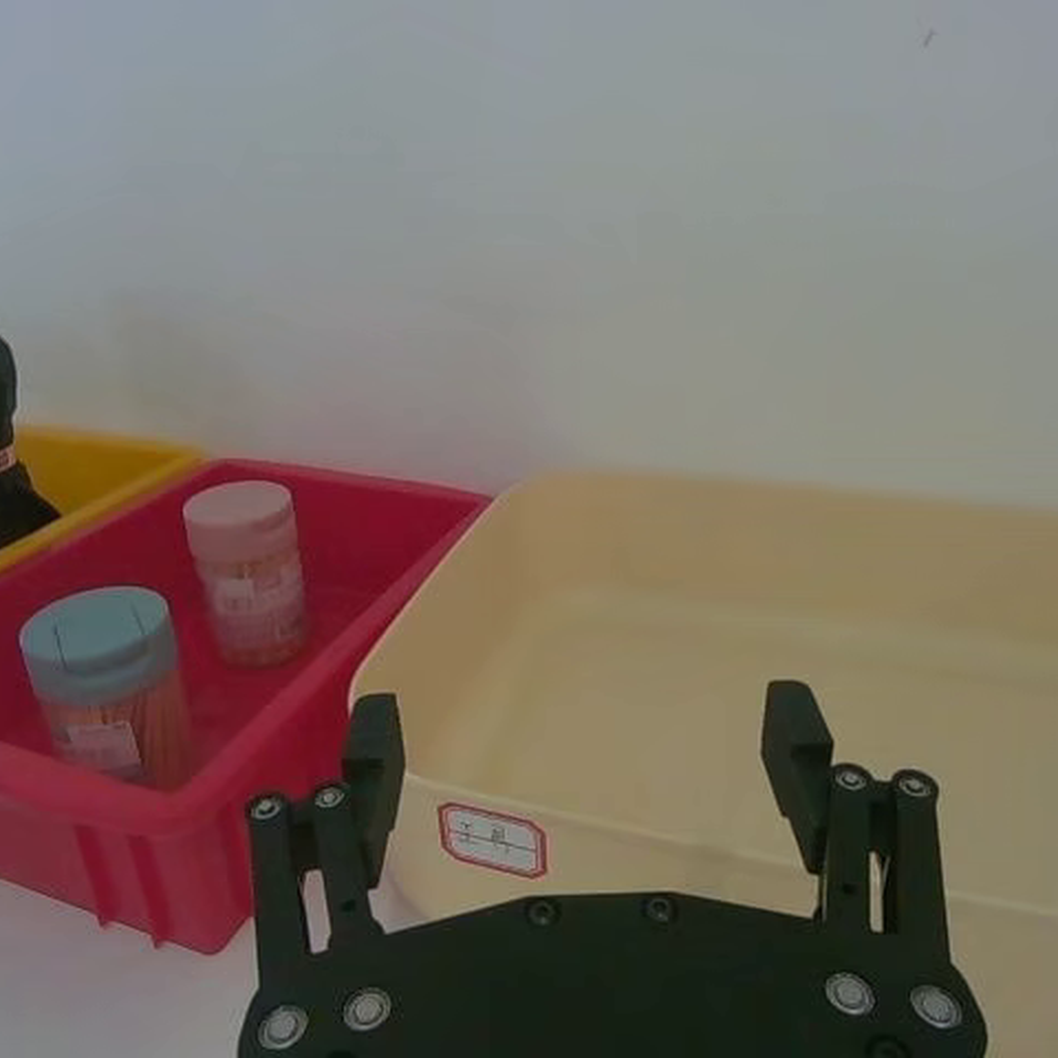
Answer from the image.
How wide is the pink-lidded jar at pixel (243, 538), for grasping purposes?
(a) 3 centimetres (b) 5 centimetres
b
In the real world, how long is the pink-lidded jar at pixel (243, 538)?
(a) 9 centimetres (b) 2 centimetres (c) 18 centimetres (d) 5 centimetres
a
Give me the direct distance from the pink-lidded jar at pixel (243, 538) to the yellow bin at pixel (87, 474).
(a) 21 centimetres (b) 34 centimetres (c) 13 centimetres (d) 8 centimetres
a
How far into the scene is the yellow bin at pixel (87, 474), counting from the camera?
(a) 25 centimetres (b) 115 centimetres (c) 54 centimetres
c
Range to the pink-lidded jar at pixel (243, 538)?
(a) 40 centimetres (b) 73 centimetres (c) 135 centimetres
a
